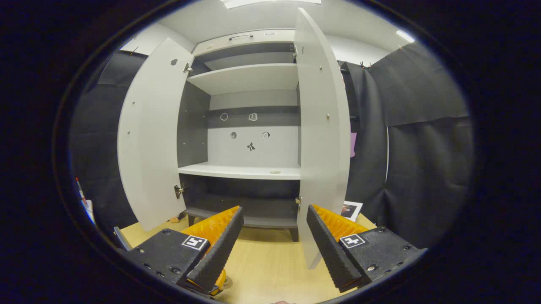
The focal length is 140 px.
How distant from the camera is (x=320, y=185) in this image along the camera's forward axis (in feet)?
0.699

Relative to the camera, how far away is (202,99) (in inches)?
23.50

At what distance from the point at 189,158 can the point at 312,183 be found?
1.813 ft

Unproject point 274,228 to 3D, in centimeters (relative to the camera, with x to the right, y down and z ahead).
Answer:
(1.3, 38.8, 54.8)

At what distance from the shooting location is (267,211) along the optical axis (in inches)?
20.95

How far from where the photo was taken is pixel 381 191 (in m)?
0.794

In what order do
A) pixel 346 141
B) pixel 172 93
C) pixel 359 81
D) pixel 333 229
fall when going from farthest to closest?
pixel 359 81
pixel 172 93
pixel 346 141
pixel 333 229

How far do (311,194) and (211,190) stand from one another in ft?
2.169

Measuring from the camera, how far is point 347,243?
2.36 inches

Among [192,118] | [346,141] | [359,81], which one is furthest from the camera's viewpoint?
[359,81]

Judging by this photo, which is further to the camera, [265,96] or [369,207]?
[369,207]

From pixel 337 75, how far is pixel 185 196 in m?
0.674

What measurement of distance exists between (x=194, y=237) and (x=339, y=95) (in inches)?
8.62

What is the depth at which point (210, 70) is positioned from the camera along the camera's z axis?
22.39 inches

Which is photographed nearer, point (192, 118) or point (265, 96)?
point (192, 118)

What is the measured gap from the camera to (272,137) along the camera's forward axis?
69.3cm

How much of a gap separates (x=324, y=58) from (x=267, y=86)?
519 millimetres

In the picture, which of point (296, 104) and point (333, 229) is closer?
point (333, 229)

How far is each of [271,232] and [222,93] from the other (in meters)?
0.847

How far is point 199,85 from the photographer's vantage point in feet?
1.675

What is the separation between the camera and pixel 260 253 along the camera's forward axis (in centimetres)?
37.3

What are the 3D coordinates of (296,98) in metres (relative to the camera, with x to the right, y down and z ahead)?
(0.135, -0.341, 0.645)

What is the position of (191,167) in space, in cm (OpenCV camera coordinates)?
(-35.2, 6.0, 52.1)
